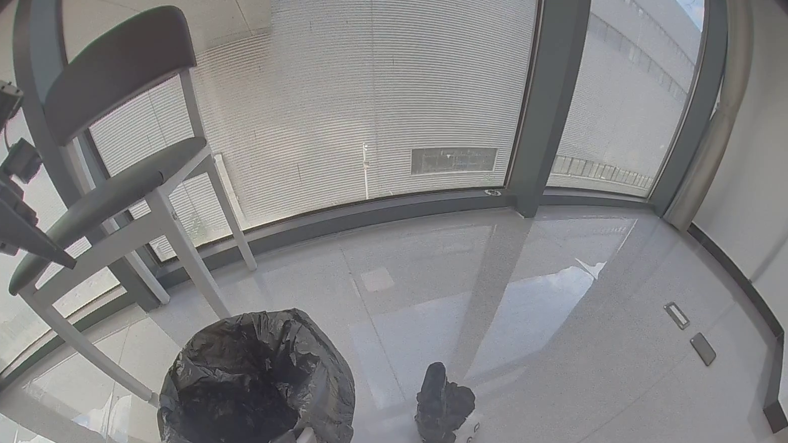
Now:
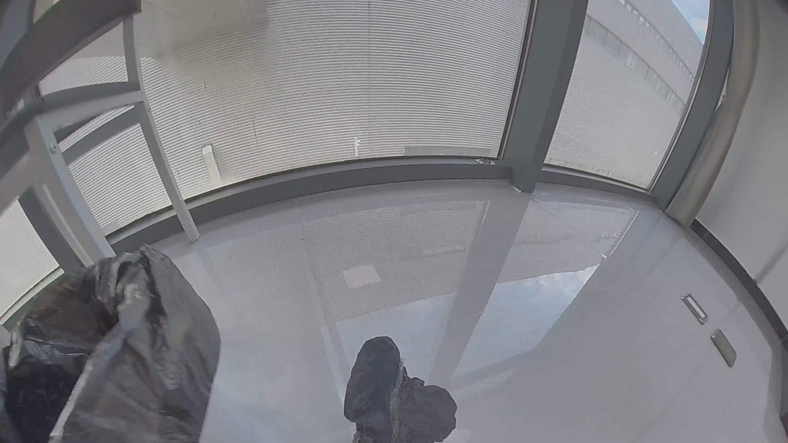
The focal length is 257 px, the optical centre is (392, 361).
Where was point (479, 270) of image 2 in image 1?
[487, 298]
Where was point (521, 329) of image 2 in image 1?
[517, 344]
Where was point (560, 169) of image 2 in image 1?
[560, 191]
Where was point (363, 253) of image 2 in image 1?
[402, 287]
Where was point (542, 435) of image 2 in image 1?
[529, 416]
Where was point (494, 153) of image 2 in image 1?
[501, 181]
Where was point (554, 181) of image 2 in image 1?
[554, 203]
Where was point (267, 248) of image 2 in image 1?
[326, 281]
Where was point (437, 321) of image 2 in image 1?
[459, 340]
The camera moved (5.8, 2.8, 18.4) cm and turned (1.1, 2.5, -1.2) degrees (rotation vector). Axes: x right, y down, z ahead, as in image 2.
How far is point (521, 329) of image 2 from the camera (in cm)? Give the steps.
In image 1: (517, 344)
Lens distortion: too large to triangulate
Depth by eye ≈ 39.3 cm
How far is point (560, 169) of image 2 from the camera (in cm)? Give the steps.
In image 1: (560, 191)
Lens distortion: too large to triangulate
Depth by eye ≈ 83.2 cm
